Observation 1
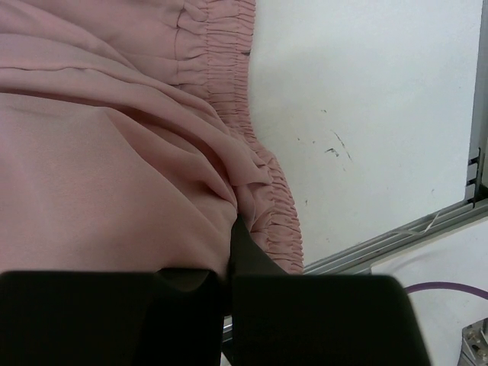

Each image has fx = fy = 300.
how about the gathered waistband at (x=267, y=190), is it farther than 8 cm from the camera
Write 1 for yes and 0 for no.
1

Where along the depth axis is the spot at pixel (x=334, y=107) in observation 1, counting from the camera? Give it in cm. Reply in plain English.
Roughly 25.1 cm.

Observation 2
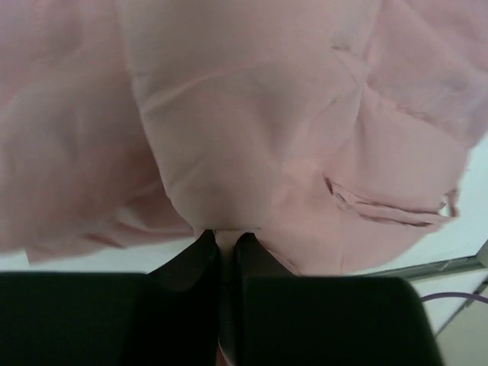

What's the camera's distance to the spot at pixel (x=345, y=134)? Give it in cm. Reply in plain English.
23.1 cm, roughly.

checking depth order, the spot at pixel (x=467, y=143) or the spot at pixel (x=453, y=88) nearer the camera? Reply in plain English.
The spot at pixel (x=453, y=88) is closer.

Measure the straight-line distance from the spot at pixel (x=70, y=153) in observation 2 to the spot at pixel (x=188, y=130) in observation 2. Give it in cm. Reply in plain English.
Roughly 8.9 cm in a straight line.

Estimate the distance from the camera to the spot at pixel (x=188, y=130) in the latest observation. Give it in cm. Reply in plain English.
I'd estimate 15.7 cm.

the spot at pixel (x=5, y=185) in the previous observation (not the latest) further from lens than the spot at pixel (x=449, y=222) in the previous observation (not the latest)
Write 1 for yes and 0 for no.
0

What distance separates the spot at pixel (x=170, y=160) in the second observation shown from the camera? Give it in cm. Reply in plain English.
The camera is 15.8 cm from the spot at pixel (x=170, y=160) in the second observation shown.

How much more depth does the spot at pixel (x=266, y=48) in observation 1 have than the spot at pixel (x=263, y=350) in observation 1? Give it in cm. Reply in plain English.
Just about 18.8 cm.

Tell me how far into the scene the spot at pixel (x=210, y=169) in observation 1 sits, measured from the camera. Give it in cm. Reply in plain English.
The camera is 14.3 cm from the spot at pixel (x=210, y=169) in observation 1.

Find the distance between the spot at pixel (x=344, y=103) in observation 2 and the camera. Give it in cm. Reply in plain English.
Depth: 21.1 cm.

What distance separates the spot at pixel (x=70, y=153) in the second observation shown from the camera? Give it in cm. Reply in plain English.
Maybe 19.0 cm.

